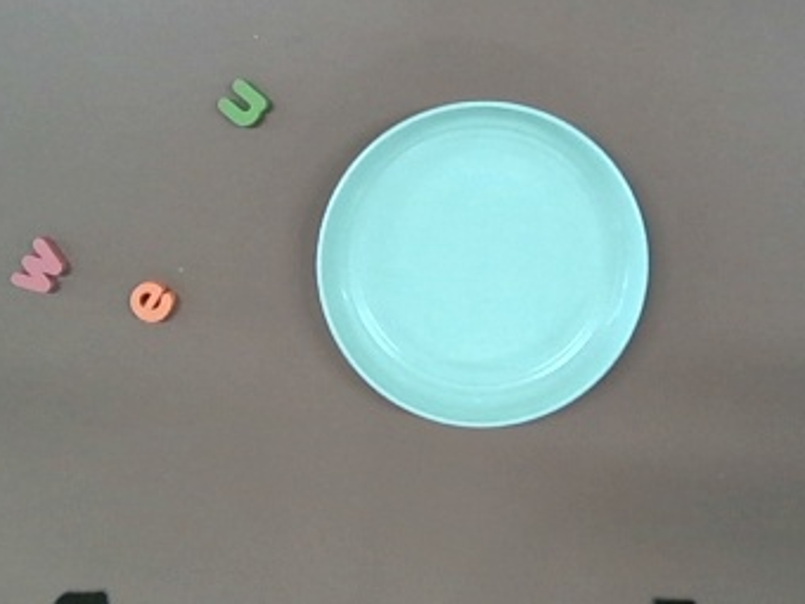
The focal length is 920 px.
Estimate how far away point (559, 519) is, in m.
0.601
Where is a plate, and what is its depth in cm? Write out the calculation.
Pixel: (481, 247)
Edge pixels: (318, 265), (647, 265)
Apparent size = 647 - 318 = 329 px
Physical size ≈ 19.7 cm
Depth = focal length · physical size / apparent size = 920 · 19.7 / 329 = 55.1 cm
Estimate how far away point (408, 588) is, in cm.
61.4
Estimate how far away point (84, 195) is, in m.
0.572
